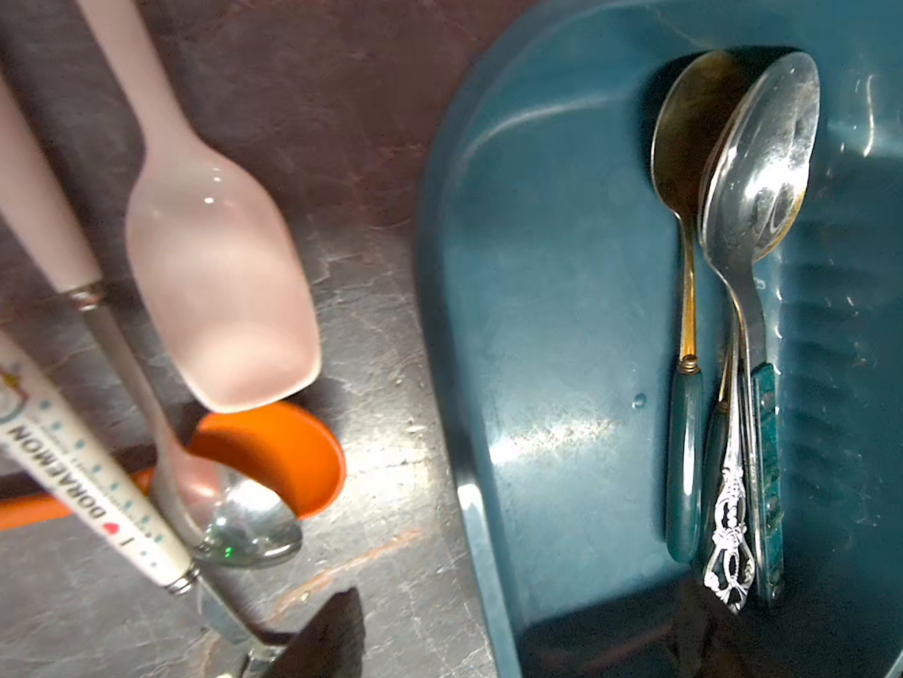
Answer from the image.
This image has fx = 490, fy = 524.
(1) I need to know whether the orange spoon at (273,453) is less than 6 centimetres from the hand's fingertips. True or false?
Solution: false
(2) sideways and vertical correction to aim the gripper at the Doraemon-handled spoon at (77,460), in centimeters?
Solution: left: 10.8 centimetres, up: 0.9 centimetres
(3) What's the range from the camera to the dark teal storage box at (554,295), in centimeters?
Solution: 17.2 centimetres
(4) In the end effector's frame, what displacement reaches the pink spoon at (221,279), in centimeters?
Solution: left: 7.7 centimetres, up: 4.3 centimetres, forward: 5.7 centimetres
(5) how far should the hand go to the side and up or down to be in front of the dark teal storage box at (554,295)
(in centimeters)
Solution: right: 1.1 centimetres, up: 2.2 centimetres
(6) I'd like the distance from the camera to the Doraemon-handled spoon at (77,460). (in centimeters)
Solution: 11.9 centimetres
